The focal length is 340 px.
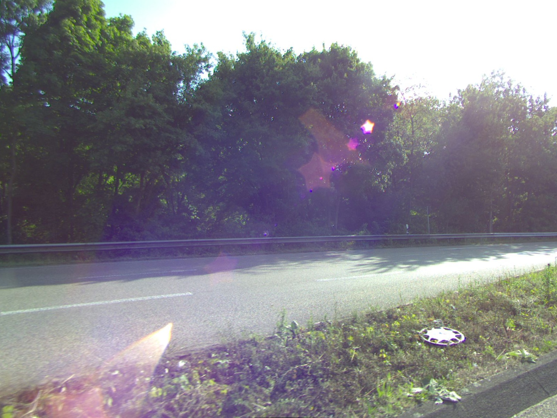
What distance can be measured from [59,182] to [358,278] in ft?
52.5

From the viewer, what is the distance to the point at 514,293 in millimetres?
5553

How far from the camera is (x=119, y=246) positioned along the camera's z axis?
1356 cm

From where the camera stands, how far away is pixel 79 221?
18.1 m

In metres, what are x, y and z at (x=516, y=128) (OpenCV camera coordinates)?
(20.21, -6.53, 28.66)

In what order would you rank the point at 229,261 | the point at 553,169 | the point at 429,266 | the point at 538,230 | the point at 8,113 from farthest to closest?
1. the point at 553,169
2. the point at 538,230
3. the point at 8,113
4. the point at 229,261
5. the point at 429,266

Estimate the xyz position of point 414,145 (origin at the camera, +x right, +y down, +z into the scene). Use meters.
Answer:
(10.89, -4.86, 27.29)

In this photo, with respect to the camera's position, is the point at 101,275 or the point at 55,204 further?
the point at 55,204

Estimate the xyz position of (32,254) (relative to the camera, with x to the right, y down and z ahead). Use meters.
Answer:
(-10.42, 1.84, 14.74)

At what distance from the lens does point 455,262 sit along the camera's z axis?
35.6ft

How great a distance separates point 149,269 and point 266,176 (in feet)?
37.4

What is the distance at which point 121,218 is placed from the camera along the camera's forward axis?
19.0 metres

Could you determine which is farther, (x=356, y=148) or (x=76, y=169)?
(x=356, y=148)

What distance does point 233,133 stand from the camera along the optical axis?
19593 millimetres

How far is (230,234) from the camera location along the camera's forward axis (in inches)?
754

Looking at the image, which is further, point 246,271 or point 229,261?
point 229,261

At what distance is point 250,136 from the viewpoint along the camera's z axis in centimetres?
2083

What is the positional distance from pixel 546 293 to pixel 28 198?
21353 millimetres

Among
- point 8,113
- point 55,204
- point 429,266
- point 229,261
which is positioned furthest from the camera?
point 55,204

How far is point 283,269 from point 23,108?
14256mm

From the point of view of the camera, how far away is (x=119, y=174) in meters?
20.5

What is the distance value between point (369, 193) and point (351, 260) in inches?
710

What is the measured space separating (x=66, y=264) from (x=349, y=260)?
367 inches
